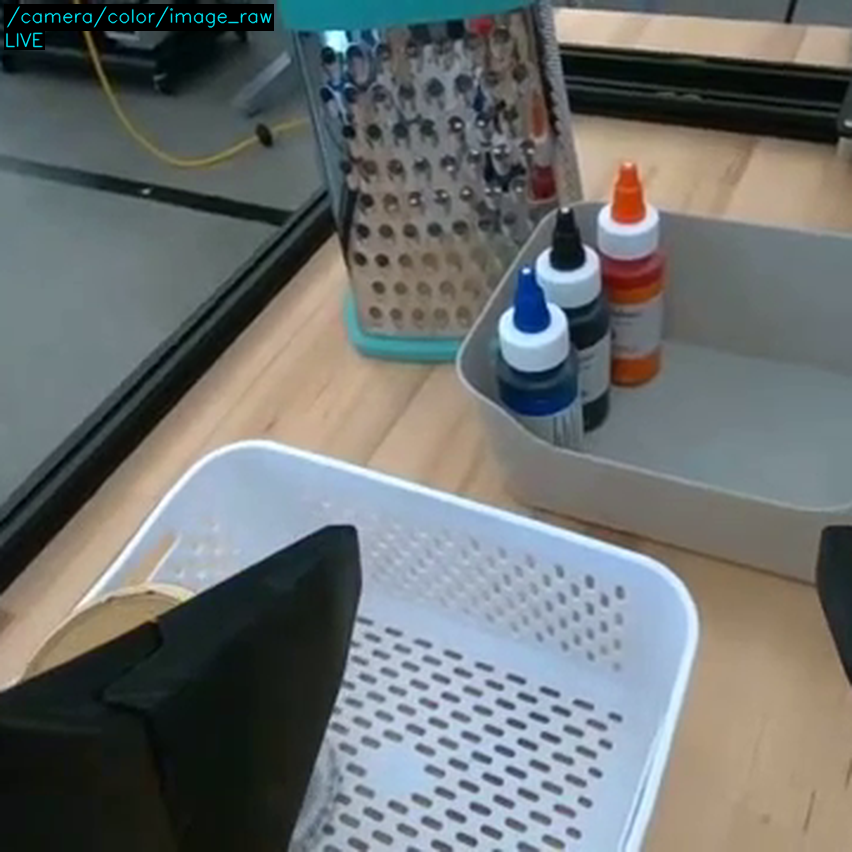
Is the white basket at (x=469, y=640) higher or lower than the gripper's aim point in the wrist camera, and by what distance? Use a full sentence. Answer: Looking through the wrist camera, the vertical separation between the gripper's forward line and the white basket at (x=469, y=640) is 13.6 centimeters down.
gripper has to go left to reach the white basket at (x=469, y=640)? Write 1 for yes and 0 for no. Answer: 1
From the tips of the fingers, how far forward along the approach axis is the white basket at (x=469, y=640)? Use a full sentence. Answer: The forward distance from the fingertips along the approach axis to the white basket at (x=469, y=640) is 17.6 centimeters.
